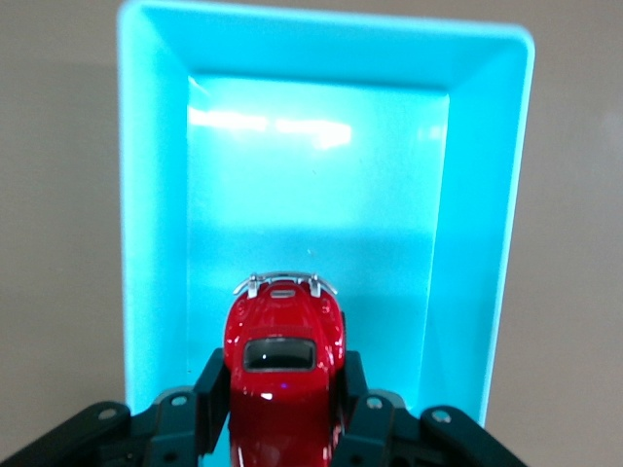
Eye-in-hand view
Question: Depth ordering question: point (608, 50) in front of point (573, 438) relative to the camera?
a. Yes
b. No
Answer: a

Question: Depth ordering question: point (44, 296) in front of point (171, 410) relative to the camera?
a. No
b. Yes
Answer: a

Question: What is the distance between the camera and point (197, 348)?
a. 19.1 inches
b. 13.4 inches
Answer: b

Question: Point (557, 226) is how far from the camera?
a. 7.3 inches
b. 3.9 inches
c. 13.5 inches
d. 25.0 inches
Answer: c

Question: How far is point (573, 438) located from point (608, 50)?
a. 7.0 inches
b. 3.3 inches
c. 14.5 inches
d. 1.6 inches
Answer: c

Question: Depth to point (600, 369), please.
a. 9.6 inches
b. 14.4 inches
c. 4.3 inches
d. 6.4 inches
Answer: b

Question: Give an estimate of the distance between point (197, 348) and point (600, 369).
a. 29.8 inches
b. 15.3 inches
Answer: b

